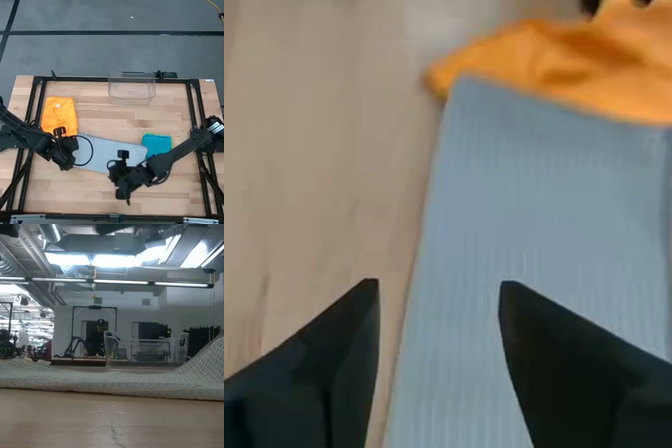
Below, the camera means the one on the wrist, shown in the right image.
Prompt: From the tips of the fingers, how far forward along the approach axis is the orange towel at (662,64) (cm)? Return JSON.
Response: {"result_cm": 28.8}

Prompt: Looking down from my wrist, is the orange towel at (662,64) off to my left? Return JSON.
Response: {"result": false}

